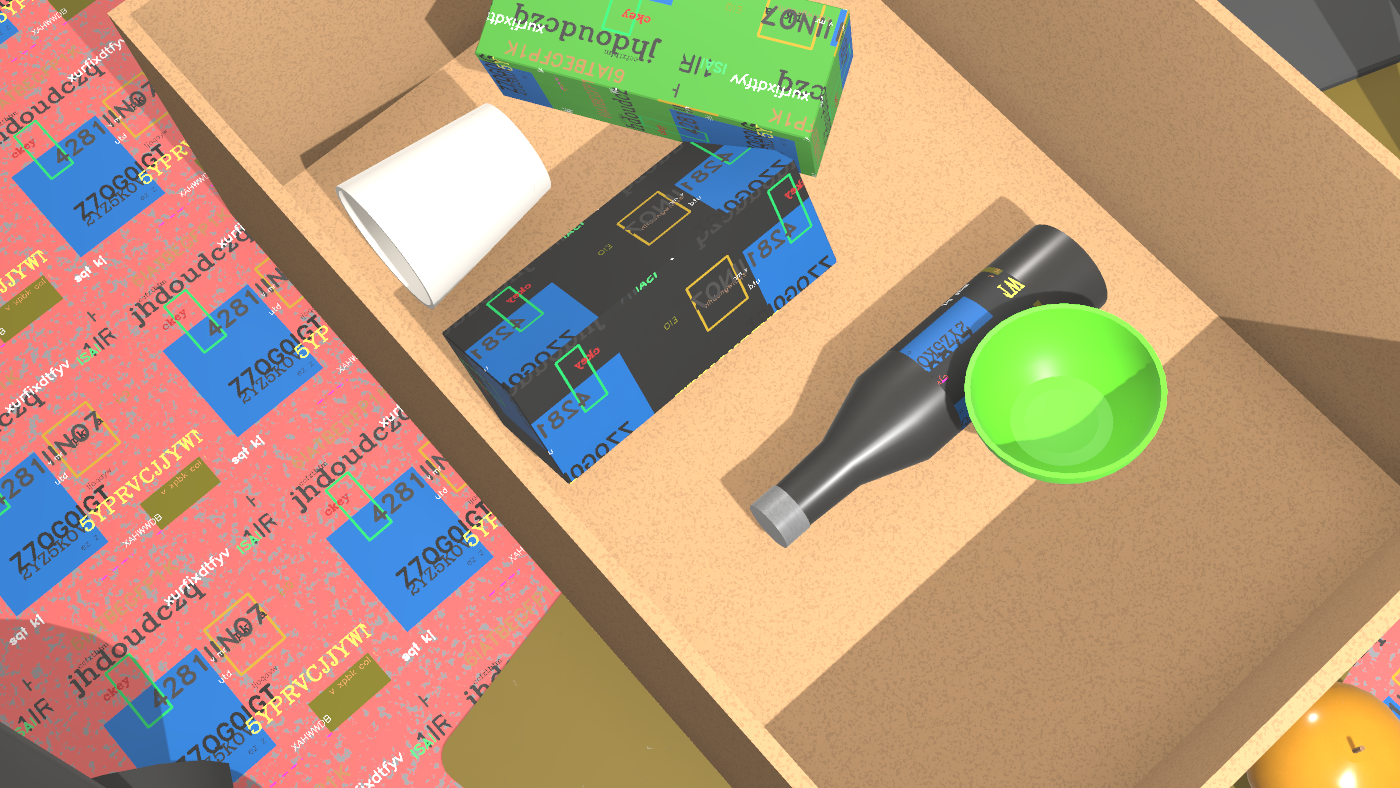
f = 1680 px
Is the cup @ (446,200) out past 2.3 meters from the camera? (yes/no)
no

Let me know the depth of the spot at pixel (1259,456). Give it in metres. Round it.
0.95 meters

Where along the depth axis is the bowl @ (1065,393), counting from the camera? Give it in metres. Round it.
0.91 meters

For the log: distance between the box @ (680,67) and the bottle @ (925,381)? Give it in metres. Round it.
0.21 meters

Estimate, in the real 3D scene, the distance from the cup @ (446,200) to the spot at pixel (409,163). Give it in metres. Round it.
0.03 meters

